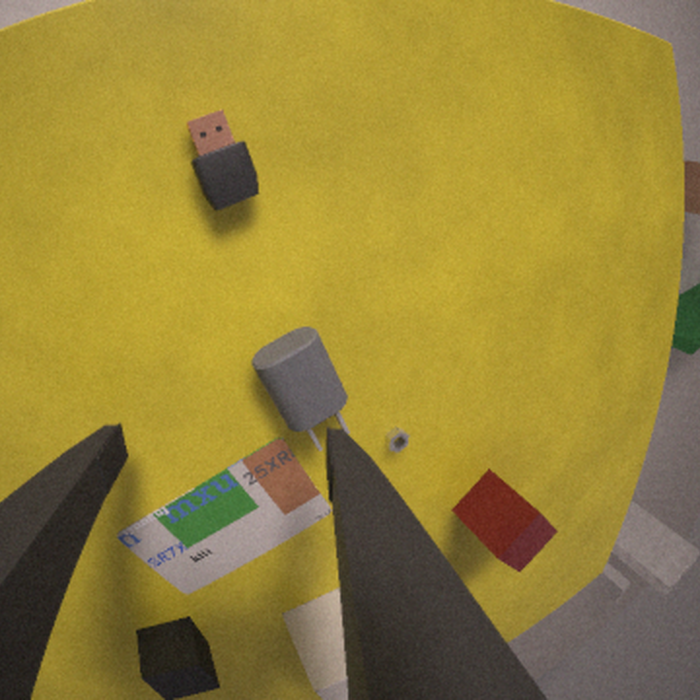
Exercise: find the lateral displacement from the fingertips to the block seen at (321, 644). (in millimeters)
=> Right 34 millimetres
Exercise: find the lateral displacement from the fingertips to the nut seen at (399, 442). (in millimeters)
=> Right 71 millimetres
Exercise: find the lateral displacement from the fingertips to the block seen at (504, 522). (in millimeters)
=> Right 132 millimetres
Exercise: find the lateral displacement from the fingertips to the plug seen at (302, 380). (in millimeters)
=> Right 26 millimetres
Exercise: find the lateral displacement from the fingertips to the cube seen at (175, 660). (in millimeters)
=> Left 38 millimetres
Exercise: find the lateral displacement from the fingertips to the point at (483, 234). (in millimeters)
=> Right 105 millimetres
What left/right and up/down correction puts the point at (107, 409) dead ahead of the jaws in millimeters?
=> Left 45 millimetres, then up 4 millimetres
